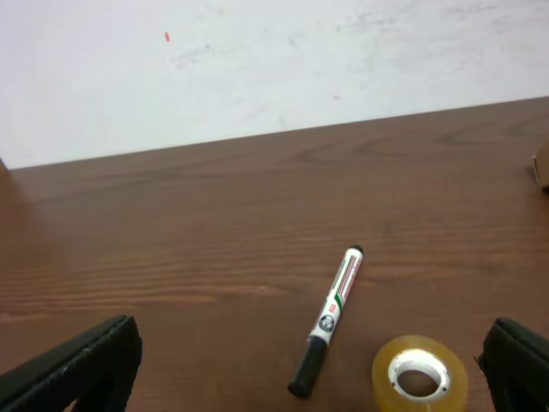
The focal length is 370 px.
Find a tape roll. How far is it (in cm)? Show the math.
Location: (413, 354)
Edges: (372, 373), (466, 373)
Size in the image = 466 − 372 = 94 px
True size ≈ 5.5 cm
Distance from the camera = focal length × true size ÷ size in the image = 370 × 5.5 ÷ 94 = 21.6 cm
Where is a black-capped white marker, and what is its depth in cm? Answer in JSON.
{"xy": [319, 339], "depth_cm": 25.8}
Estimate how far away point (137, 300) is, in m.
0.336
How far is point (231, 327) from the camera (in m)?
0.295
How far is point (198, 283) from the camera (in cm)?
34.4
